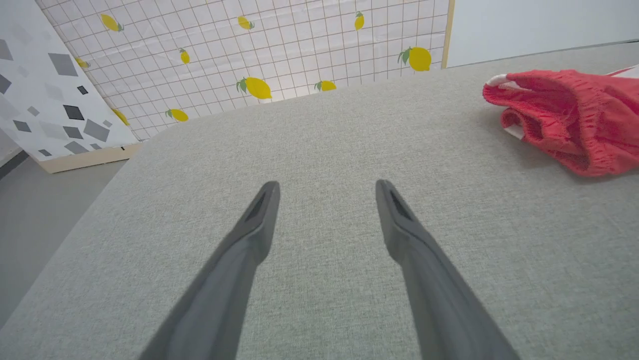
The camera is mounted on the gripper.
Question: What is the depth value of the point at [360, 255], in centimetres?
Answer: 17.6

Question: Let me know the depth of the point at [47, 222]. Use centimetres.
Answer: 89.4

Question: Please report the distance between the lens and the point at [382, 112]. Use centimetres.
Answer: 30.8

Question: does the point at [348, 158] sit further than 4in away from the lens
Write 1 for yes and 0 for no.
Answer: 1

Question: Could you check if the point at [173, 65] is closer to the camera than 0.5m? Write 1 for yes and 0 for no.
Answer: 0

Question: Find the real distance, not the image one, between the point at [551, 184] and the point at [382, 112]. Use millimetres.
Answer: 182

